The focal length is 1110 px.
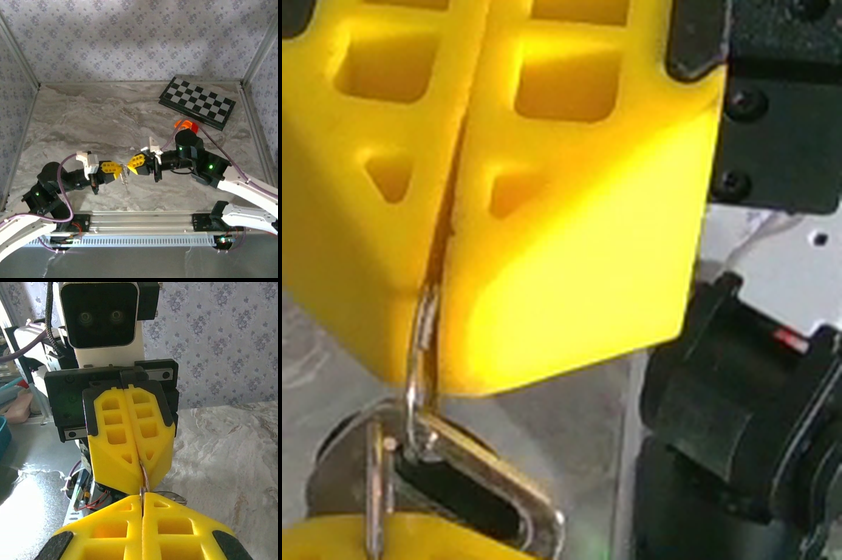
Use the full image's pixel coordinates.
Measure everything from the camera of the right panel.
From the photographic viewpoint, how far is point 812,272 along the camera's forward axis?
460mm

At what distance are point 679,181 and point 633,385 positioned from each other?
22.85 inches

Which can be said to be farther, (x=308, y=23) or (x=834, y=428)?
(x=834, y=428)

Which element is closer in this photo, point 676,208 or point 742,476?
point 676,208

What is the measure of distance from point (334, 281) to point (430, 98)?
0.02m

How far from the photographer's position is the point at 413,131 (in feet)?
0.36

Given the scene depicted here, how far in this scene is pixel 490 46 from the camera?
0.377ft

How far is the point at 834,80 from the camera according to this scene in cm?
16.9

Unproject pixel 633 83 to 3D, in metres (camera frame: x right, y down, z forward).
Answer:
(0.007, -0.020, 0.113)

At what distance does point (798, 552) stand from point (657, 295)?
16.18 inches

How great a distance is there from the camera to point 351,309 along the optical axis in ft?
0.37

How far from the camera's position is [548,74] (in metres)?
0.12

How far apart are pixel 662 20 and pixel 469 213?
3.1 centimetres

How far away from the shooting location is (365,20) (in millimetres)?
116

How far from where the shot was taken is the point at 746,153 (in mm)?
176

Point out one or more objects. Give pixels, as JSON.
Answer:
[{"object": "silver metal keyring", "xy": [498, 482]}, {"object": "thin silver metal key", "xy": [371, 513]}]

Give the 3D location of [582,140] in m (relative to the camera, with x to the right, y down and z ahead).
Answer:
(0.002, -0.014, 0.109)
